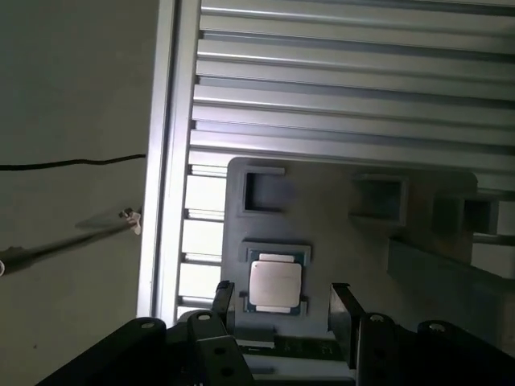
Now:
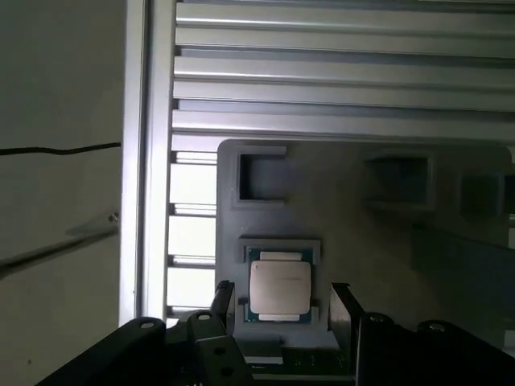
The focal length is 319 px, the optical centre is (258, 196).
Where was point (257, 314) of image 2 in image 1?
[254, 306]
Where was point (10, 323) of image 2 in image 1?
[19, 309]
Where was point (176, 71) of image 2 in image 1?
[195, 97]
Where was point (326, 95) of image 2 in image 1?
[322, 123]
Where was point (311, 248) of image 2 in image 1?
[302, 252]
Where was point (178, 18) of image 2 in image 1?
[199, 52]
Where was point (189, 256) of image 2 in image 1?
[199, 254]
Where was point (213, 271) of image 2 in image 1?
[219, 268]
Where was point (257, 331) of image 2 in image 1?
[254, 320]
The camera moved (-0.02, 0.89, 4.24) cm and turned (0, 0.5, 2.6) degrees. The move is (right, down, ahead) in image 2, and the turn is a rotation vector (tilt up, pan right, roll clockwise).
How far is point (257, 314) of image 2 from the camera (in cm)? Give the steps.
In image 1: (254, 306)
Lens distortion: small
With the camera's turn undone = (254, 306) rotated by (0, -0.5, -2.6) degrees = (256, 306)
Parallax in y = 306 - 314 = -8 px, too small to triangulate
Depth by eye ~ 22.6 cm
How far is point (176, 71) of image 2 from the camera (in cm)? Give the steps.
In image 1: (195, 97)
Lens distortion: small
With the camera's turn undone = (195, 97) rotated by (0, -0.5, -2.6) degrees = (188, 100)
Parallax in y = 100 - 71 = 29 px
Pixels from centre = 100 - 196 = -96 px
Depth = (focal length * move down - pixels from centre * move ahead) / parallax = (319 * 0.89 - (-96) * 4.24) / 29 = (283.91 - (-407.04)) / 29 = 690.95 / 29 = 23.8 cm
